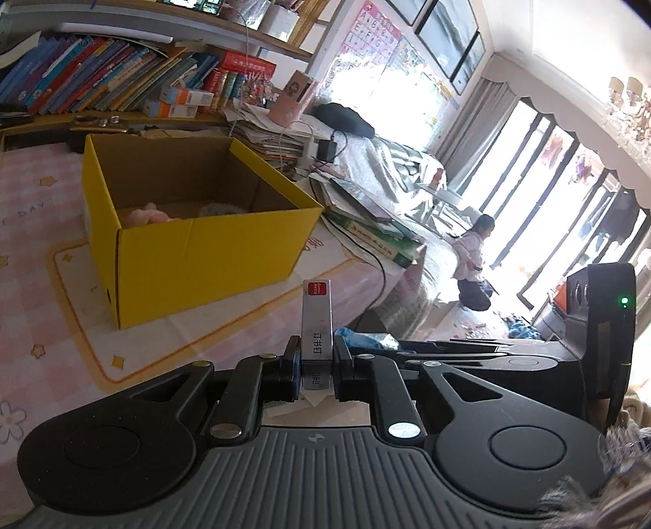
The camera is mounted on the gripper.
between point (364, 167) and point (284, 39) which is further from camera point (364, 167)
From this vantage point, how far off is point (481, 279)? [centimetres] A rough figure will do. 224 cm
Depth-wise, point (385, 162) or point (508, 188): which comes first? point (385, 162)
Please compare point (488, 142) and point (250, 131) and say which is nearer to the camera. point (250, 131)
